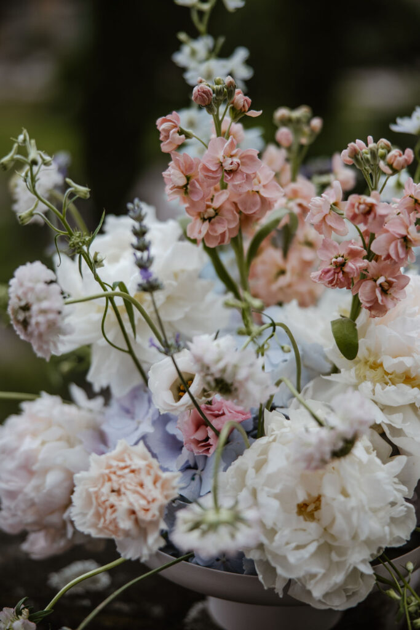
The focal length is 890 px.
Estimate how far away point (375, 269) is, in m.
0.553
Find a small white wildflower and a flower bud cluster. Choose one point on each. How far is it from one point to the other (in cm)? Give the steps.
Small white wildflower: at (36, 307), depth ≈ 49.9 cm
Flower bud cluster: at (142, 248), depth ≈ 52.4 cm
Offset in the image plane ≈ 6.7 cm
Depth offset = 52.4 − 49.9 = 2.5 cm
Distance = √(offset in the image plane² + depth offset²) = √(6.7² + 2.5²) = 7.2 cm
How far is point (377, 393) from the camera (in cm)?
57.3
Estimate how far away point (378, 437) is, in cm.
57.9
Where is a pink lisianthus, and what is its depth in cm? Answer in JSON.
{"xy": [204, 432], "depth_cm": 57.4}
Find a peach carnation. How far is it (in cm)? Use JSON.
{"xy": [125, 499], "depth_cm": 53.4}
